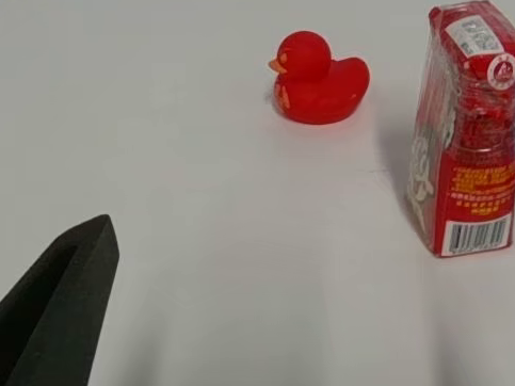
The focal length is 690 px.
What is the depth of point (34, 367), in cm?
8.4
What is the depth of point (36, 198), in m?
0.312
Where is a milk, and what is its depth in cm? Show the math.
Position in the image: (470, 131)
Edge pixels: (453, 256), (486, 0)
Span in the image = sqrt((486 - 453)**2 + (256 - 0)**2) = 258 px
Physical span ~ 9.9 cm
Distance = focal length * physical span / span in the image = 690 * 9.9 / 258 = 26.5 cm
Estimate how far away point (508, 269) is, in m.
0.279
